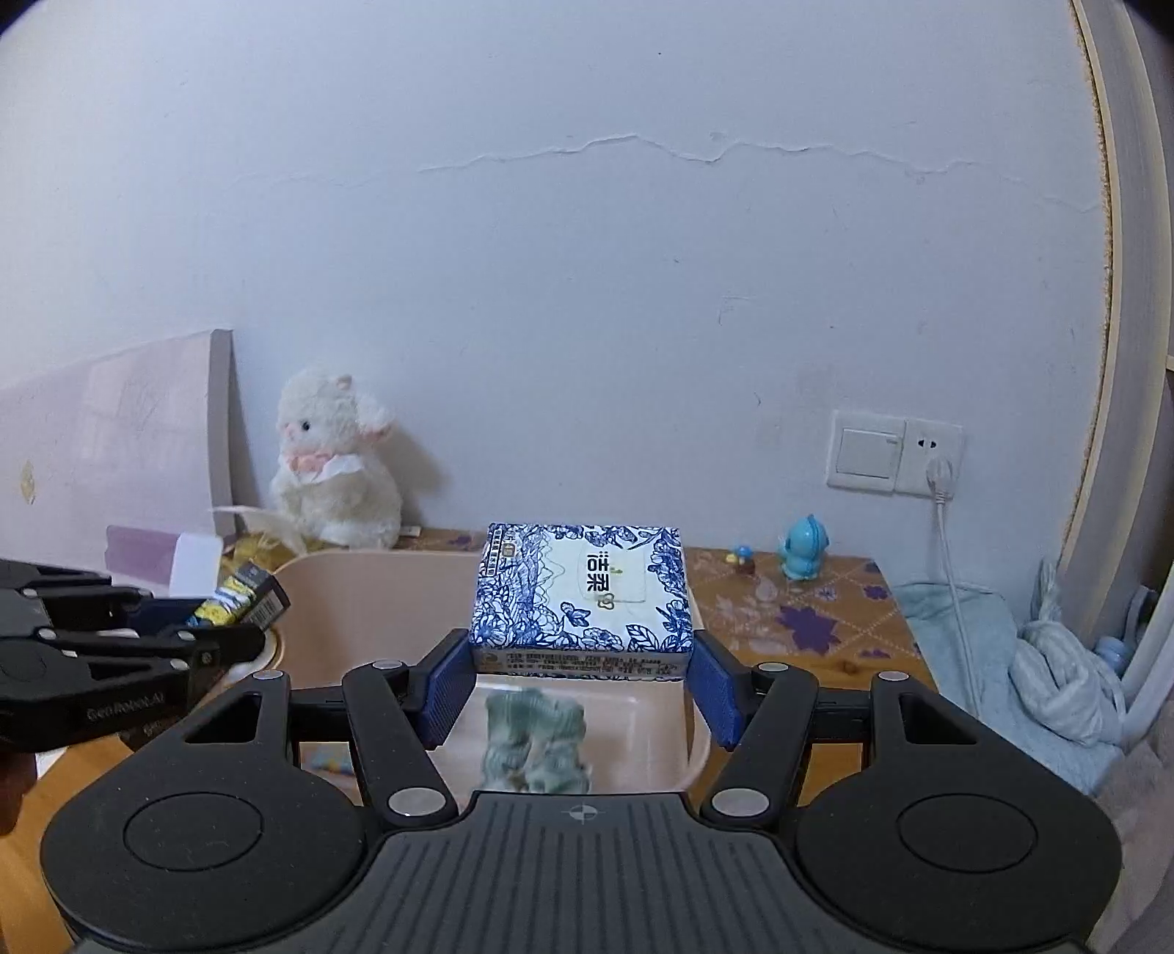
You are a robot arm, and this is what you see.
(1) Is the width of the blue-and-white tissue pack smaller than 10 centimetres? (Y/N)
Solution: Y
(2) For the blue figurine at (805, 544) to end up at the blue-and-white tissue pack, does it shift right or left?
Solution: left
(3) to bring the blue figurine to the blue-and-white tissue pack, closer to camera or farther from camera?
Solution: closer
